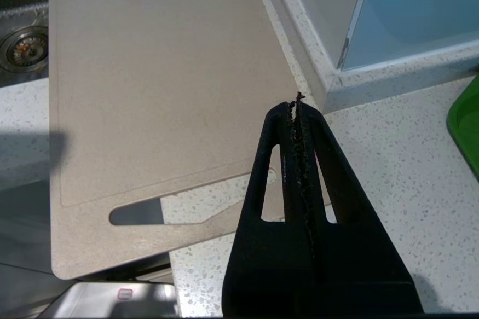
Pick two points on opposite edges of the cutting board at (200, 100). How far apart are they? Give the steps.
Physical size ≈ 24.7 cm
Edge pixels: (51, 128), (295, 84)
Apparent size = sqrt((295 - 51)^2 + (128 - 84)^2) = 248 px
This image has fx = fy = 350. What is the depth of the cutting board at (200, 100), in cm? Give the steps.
Depth = focal length * physical size / apparent size = 350 * 24.7 / 248 = 34.9 cm
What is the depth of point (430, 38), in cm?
32.0
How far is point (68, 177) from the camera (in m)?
0.319
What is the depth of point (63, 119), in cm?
34.8
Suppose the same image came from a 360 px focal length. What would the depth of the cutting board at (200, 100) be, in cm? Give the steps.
Depth = focal length * physical size / apparent size = 360 * 24.7 / 248 = 35.9 cm
